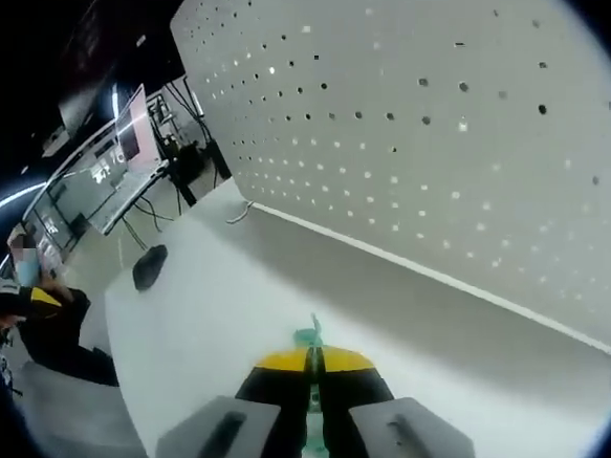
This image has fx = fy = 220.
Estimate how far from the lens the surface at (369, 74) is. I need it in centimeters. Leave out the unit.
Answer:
11.8
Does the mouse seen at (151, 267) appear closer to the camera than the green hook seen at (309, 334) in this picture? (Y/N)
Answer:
N.
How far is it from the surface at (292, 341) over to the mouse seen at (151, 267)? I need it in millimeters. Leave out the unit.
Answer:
304
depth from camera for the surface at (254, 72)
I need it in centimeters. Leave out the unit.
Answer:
17.6
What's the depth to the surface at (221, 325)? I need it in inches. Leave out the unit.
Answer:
8.9
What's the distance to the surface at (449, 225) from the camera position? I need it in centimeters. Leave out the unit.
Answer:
15.2
